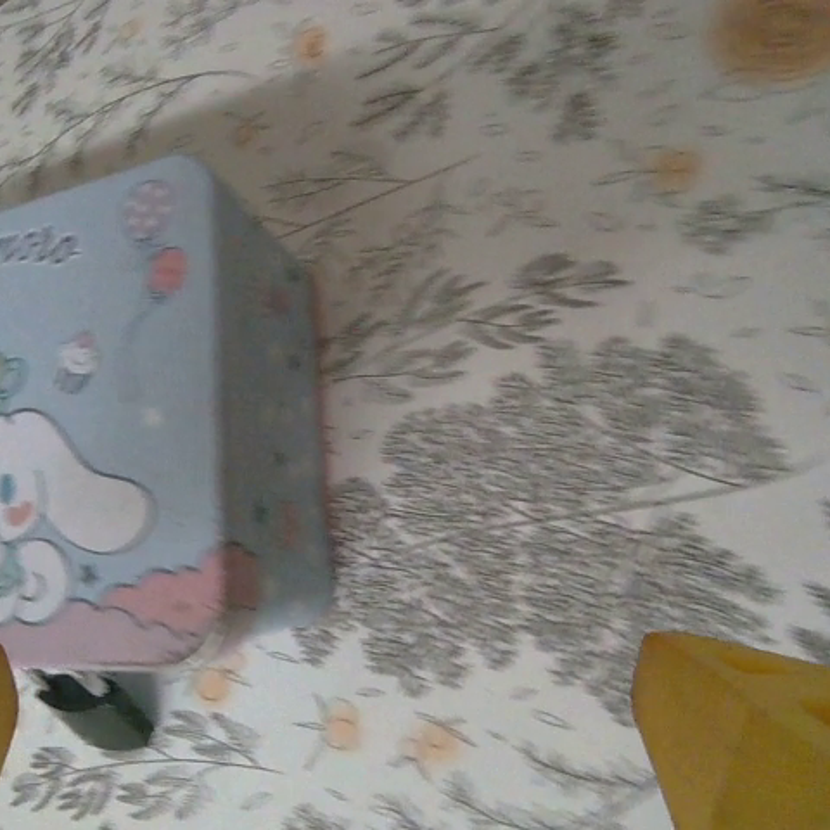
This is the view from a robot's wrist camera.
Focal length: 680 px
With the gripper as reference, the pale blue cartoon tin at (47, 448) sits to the left.
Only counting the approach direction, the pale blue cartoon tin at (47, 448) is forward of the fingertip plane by 0.087 m.
